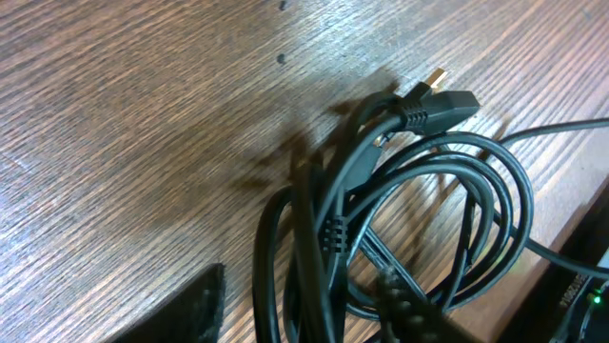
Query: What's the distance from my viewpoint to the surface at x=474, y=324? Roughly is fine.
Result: About 24 cm from the camera.
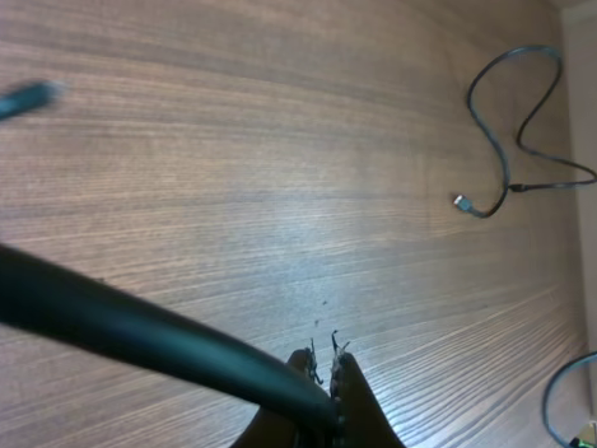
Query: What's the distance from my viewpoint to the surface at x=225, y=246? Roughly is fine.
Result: About 32 cm from the camera.
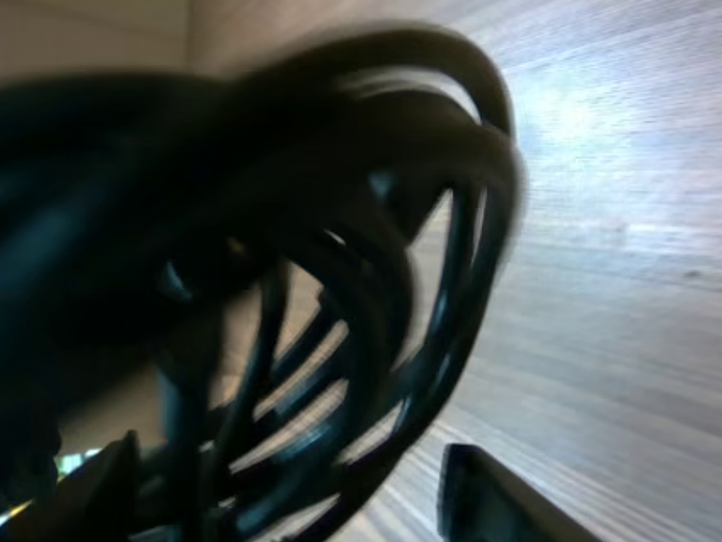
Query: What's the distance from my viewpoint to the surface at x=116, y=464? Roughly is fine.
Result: About 8 cm from the camera.
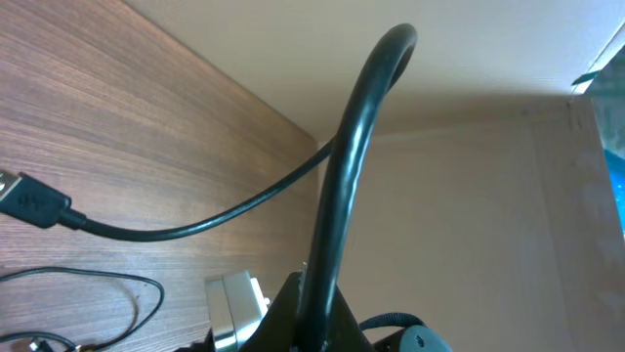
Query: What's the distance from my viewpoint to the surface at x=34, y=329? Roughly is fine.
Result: About 35 cm from the camera.
